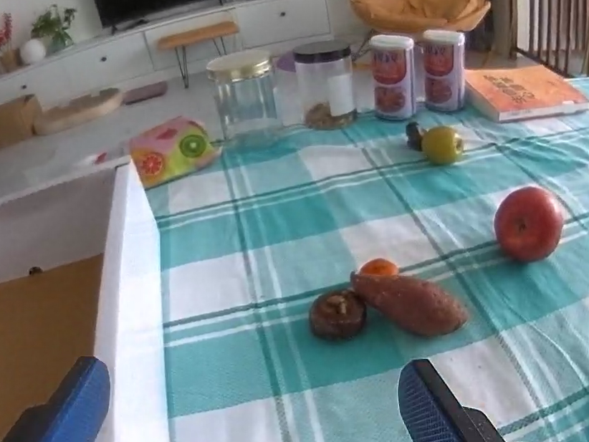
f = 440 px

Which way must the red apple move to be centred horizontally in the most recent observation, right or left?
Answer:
left
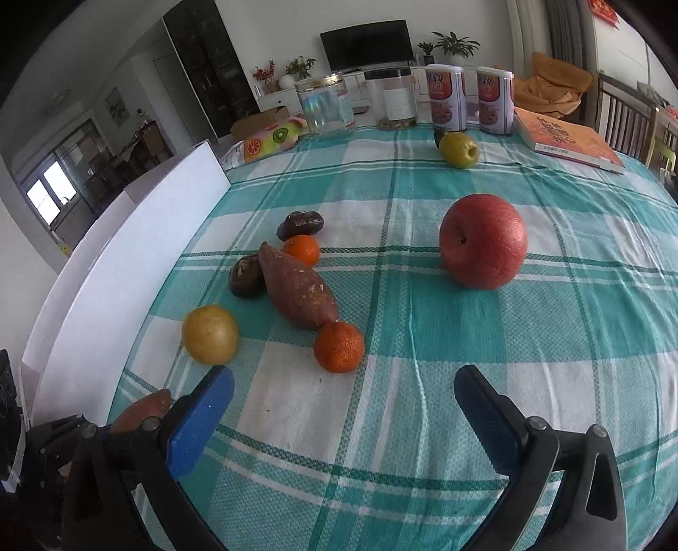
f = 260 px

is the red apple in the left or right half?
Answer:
right
